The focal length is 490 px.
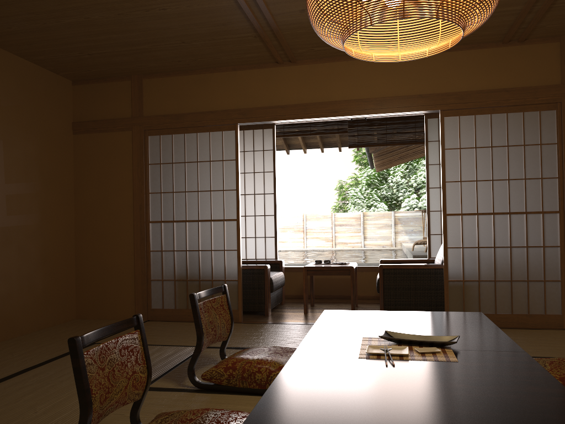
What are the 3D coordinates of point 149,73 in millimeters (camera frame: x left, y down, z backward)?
(1350, -1500, -4957)

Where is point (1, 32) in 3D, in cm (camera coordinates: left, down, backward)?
(221, -149, -386)

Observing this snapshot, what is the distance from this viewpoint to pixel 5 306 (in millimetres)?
4180

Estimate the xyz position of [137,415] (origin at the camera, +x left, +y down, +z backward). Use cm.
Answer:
(64, 85, -215)

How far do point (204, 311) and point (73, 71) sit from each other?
10.5 ft

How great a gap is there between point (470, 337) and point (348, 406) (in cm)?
115

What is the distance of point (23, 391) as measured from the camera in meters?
2.82

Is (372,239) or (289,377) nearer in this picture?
(289,377)

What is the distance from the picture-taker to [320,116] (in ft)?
15.1

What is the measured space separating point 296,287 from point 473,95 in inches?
126

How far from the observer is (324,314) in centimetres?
311

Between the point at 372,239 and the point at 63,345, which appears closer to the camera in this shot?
the point at 63,345

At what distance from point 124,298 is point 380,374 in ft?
12.3

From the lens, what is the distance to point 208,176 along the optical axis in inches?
370

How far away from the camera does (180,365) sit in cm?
329

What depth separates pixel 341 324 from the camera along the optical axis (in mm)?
2770

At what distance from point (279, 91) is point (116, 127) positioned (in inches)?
68.3

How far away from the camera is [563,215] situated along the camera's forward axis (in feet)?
13.7

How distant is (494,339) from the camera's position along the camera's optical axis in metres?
2.34

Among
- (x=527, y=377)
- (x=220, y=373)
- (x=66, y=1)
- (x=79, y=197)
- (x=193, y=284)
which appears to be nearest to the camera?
(x=527, y=377)

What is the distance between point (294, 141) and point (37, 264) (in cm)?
448

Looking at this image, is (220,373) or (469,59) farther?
(469,59)

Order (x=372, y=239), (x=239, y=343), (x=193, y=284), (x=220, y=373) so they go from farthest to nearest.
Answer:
(x=372, y=239)
(x=193, y=284)
(x=239, y=343)
(x=220, y=373)
